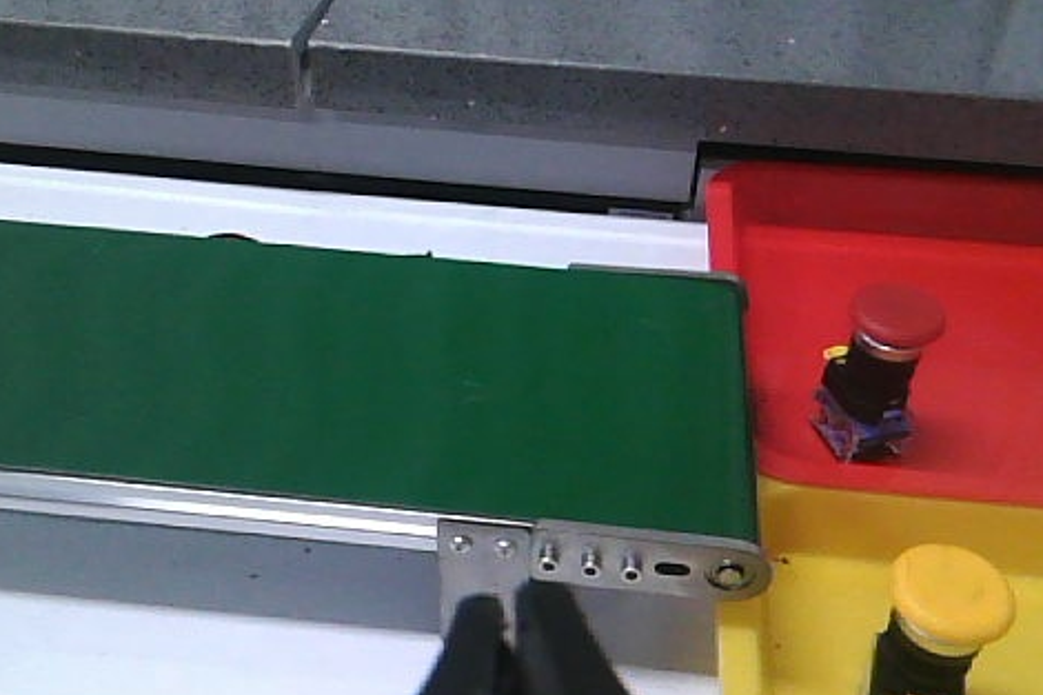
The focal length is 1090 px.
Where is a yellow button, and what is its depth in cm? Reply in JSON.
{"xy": [950, 593], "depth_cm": 34.3}
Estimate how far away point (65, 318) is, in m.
0.452
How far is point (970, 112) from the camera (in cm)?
56.5
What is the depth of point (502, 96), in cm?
59.7
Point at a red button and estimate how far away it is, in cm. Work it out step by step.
Position in the image: (893, 314)
Endpoints: (850, 312), (943, 319)
Size in pixels = sqrt((943 - 850)**2 + (319 - 312)**2) = 93 px
Actual size ~ 3.6 cm
Distance from the camera = focal length * actual size / size in pixels = 1090 * 3.6 / 93 = 42.2 cm
